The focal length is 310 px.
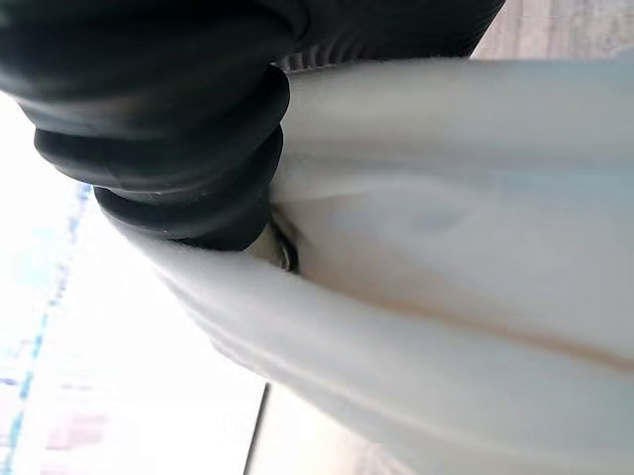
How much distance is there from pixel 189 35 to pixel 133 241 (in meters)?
0.05

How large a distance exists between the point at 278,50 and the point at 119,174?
0.109 ft

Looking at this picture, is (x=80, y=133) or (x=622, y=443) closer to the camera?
(x=80, y=133)

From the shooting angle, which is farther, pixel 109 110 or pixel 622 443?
pixel 622 443

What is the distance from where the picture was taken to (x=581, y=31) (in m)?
0.66

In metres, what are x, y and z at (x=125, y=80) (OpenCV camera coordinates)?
(-0.023, -0.022, 0.039)

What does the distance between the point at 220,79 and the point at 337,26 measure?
0.03 meters

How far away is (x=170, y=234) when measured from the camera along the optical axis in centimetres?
6.5

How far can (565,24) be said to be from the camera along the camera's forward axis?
69.4 cm

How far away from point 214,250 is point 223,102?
0.116 ft

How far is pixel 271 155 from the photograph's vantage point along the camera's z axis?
66 millimetres

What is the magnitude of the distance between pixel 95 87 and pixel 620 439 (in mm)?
130

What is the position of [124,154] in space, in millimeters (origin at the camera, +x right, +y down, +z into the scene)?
(-30, -16, 51)

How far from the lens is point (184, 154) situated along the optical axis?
5.1 centimetres

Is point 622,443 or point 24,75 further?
point 622,443

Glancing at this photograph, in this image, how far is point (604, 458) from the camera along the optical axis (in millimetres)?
76

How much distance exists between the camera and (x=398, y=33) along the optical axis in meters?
0.07

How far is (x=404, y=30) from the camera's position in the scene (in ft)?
0.21

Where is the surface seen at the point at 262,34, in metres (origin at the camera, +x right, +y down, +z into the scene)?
(-0.006, -0.031, 0.044)

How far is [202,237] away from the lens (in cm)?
7.0
